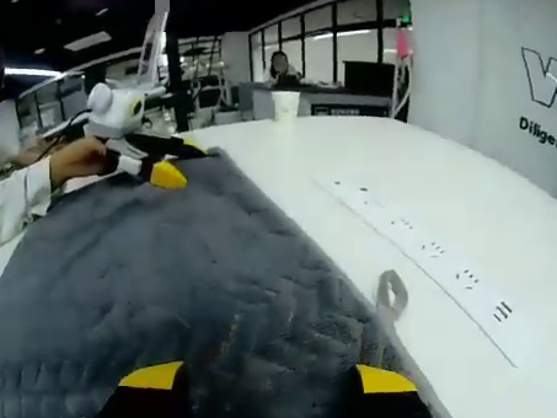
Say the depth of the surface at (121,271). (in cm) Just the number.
17.4
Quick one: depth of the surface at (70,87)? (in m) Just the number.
4.428
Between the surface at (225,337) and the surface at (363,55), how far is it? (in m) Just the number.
4.286
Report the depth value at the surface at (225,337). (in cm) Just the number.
12.7
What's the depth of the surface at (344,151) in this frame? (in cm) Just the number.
44.4
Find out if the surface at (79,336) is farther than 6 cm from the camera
Yes
